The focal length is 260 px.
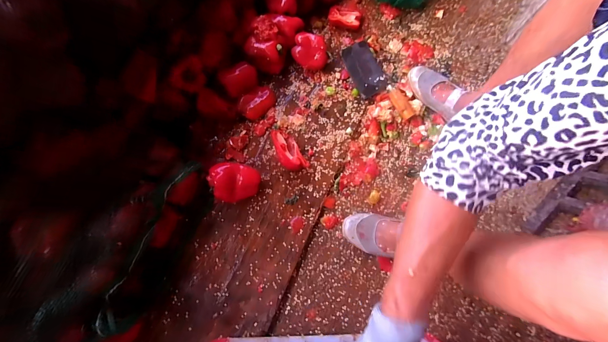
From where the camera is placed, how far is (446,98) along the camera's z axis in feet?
2.089

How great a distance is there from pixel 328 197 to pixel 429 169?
382mm

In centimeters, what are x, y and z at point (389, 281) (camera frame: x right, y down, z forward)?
(8.1, 10.4, 24.7)

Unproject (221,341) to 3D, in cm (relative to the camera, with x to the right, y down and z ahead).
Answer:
(-17.6, 36.4, 55.6)

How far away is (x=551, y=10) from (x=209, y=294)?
0.805 m

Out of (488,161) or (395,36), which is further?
(395,36)

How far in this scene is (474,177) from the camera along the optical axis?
0.252 meters

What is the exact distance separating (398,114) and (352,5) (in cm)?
38.1

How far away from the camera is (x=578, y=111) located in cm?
18.5

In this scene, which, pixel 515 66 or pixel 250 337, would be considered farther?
pixel 250 337

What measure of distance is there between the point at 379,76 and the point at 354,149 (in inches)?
8.18

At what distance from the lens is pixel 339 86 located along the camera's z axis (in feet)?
2.291

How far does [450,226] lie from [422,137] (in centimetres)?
46.4

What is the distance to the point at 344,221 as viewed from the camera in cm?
61.6

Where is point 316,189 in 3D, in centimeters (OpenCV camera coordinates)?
(3.1, 4.6, 63.9)

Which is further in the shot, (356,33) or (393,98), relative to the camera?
(356,33)

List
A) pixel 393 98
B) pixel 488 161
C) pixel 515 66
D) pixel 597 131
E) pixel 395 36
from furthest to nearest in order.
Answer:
pixel 395 36
pixel 393 98
pixel 515 66
pixel 488 161
pixel 597 131

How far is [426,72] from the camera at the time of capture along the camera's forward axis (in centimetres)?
67.2

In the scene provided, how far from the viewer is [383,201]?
2.117 feet

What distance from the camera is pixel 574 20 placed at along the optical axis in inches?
14.25

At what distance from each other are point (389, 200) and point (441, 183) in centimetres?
39.0

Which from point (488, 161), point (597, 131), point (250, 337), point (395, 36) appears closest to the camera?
point (597, 131)

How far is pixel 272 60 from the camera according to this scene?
66.9 centimetres
